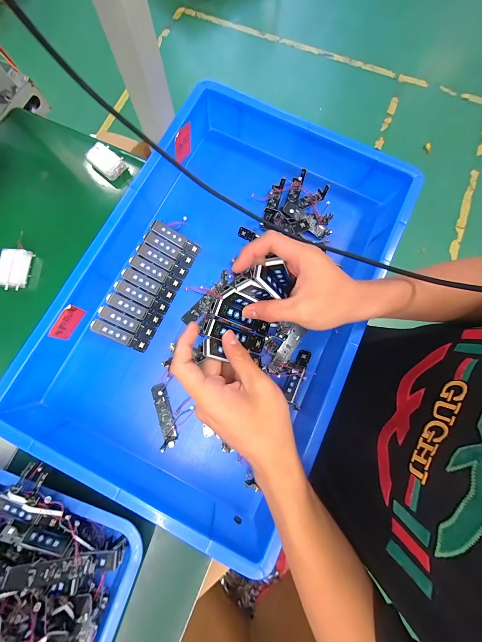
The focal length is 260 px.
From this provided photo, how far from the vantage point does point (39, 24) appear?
141.4cm

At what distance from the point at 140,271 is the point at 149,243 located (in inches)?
1.76

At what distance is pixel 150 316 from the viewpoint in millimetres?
374

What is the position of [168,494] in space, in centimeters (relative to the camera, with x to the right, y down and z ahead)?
(-8.8, 20.2, 32.2)

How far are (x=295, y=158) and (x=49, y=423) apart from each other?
0.532 metres

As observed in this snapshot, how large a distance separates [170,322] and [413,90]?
2.013 metres

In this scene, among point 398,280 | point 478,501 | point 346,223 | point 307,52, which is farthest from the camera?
point 307,52

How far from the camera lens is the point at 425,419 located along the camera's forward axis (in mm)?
258

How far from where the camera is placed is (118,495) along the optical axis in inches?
11.59

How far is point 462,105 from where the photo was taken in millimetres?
1366

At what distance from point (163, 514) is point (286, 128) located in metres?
0.531

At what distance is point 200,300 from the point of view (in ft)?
1.262

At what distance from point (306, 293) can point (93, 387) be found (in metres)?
0.331

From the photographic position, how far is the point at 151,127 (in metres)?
0.333

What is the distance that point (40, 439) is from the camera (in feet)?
0.986

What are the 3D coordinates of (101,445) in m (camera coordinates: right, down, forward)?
(-0.186, 0.160, 0.350)

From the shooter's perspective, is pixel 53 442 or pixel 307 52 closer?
pixel 53 442

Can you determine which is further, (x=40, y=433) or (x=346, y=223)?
(x=346, y=223)

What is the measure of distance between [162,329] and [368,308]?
10.72 inches

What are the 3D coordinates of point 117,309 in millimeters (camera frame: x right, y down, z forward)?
(-175, -20, 355)

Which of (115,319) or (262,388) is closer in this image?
(262,388)

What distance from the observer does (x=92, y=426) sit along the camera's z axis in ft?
1.183

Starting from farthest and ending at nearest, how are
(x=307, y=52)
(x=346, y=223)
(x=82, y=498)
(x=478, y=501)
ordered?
(x=307, y=52) > (x=346, y=223) > (x=82, y=498) > (x=478, y=501)
